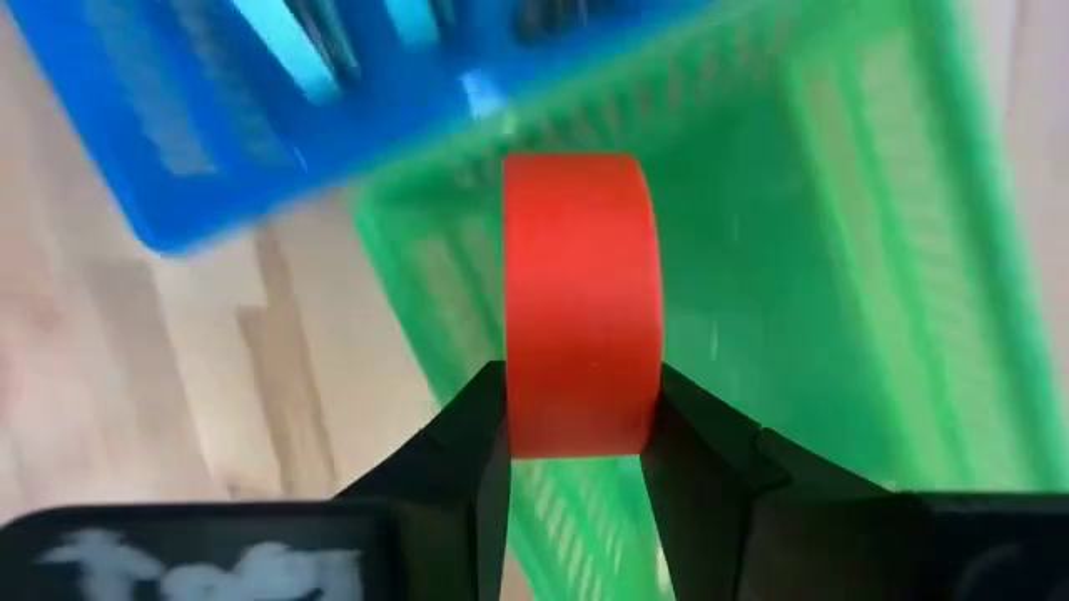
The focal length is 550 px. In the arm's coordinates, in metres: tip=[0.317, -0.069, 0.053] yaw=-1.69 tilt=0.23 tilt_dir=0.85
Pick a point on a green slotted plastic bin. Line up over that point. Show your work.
Green slotted plastic bin: at (835, 251)
Where the gripper would land: (584, 389)
Error right in the image ~ 0.063 m
Error up in the image ~ 0.021 m
Image right, in the arm's axes = (cos(yaw), sin(yaw)) = (cos(-1.69), sin(-1.69)) = (-0.119, -0.993)
Image up, in the arm's axes = (-sin(yaw), cos(yaw)) = (0.993, -0.119)
Move = error right * image right + error up * image up = 0.063 * (-0.119, -0.993) + 0.021 * (0.993, -0.119) = (0.013, -0.065) m
Target = tip + move = (0.317, -0.069) + (0.013, -0.065) = (0.330, -0.134) m
Length of the move = sqrt(0.013**2 + (-0.065)**2) = 0.066 m
Lined up before moving (within 0.02 m)? 0.066 >= 0.02, so no
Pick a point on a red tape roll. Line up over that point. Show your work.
Red tape roll: at (582, 301)
Where the gripper would land: (584, 389)
Error right in the image ~ 0.000 m
Error up in the image ~ 0.023 m
Image right, in the arm's axes = (cos(yaw), sin(yaw)) = (cos(-1.69), sin(-1.69)) = (-0.119, -0.993)
Image up, in the arm's axes = (-sin(yaw), cos(yaw)) = (0.993, -0.119)
Move = error right * image right + error up * image up = 0.000 * (-0.119, -0.993) + 0.023 * (0.993, -0.119) = (0.023, -0.003) m
Target = tip + move = (0.317, -0.069) + (0.023, -0.003) = (0.340, -0.072) m
Length of the move = sqrt(0.023**2 + (-0.003)**2) = 0.023 m
Lined up before moving (within 0.02 m)? 0.023 >= 0.02, so no
